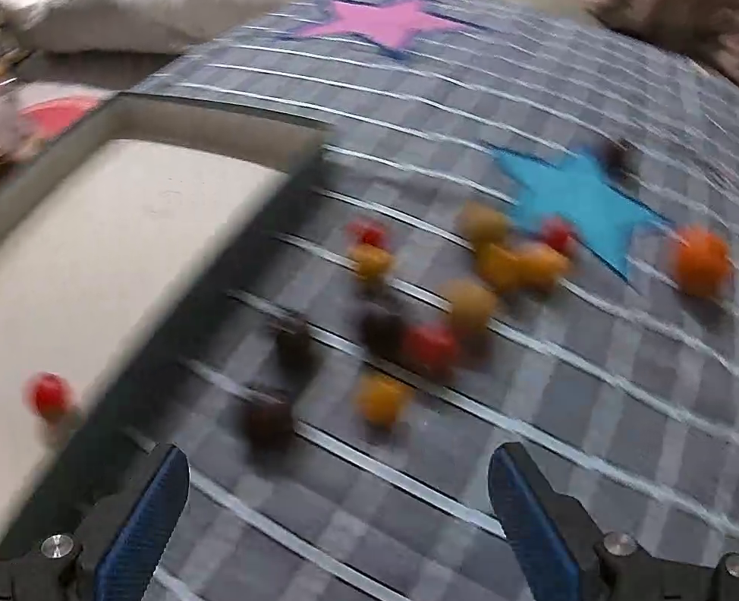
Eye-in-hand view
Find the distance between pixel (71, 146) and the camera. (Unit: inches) About 11.7 in
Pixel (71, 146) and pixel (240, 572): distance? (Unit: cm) About 32.4 cm
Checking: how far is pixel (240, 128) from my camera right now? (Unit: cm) About 29.0 cm
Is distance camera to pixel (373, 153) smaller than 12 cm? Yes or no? No
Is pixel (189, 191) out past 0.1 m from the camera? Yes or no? Yes
